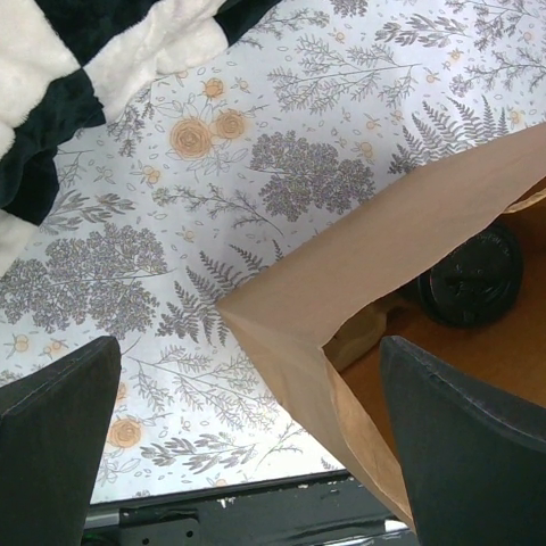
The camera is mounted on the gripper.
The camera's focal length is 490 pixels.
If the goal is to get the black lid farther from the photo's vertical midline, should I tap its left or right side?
left
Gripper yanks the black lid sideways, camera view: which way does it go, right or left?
left
